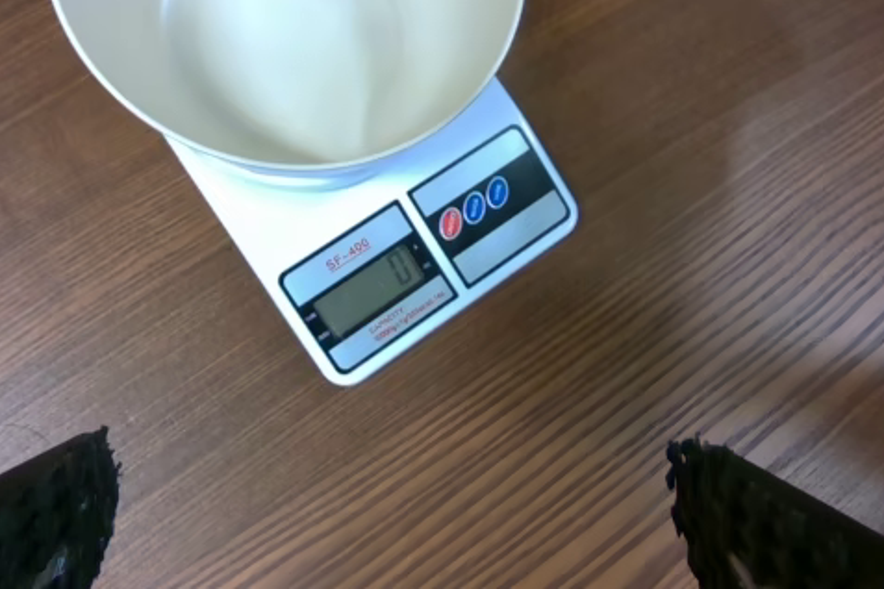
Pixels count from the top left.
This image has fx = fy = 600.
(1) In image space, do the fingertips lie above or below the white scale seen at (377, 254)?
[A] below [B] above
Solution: A
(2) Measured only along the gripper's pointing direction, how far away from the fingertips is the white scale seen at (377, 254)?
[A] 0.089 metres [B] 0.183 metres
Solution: B
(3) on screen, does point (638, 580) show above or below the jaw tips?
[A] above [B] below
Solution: B
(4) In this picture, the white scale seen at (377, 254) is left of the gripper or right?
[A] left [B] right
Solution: A
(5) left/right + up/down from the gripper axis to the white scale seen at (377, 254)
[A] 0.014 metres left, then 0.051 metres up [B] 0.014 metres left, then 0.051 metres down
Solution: B
